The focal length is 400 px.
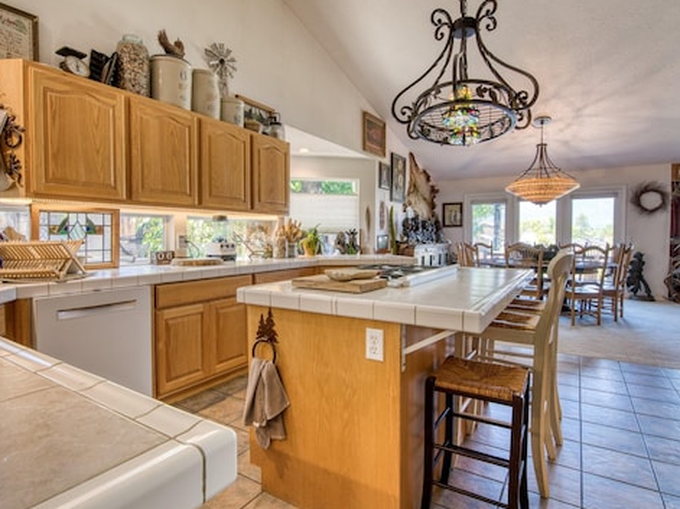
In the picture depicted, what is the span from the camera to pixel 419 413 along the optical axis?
1.61m

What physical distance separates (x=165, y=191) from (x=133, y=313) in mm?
915

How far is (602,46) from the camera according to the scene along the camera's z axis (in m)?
4.10

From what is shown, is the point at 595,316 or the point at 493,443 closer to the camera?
the point at 493,443

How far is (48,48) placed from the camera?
93.7 inches

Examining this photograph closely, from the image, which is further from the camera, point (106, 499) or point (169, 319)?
point (169, 319)

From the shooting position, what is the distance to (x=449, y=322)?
128 cm

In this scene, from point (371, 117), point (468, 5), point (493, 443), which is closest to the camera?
point (493, 443)

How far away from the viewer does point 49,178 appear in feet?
6.99

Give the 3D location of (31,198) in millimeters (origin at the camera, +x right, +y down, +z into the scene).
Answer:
(-1653, -300, 2091)

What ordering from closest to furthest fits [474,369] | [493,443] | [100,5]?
[474,369], [493,443], [100,5]

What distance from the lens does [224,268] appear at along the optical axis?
2.88 m

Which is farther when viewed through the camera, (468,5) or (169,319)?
(468,5)

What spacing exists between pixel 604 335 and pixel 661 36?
3.05 meters

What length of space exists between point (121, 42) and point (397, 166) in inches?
173

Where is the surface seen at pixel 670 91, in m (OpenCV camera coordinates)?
(3.75, -1.85, 4.70)

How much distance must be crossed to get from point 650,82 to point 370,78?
10.2 ft

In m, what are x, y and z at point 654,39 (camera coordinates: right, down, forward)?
(3.01, -2.06, 3.96)

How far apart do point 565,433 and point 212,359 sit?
2.28 metres

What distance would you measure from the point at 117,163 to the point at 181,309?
1.00 m

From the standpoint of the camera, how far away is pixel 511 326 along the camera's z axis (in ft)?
6.63

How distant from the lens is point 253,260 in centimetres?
379

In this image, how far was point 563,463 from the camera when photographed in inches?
81.2
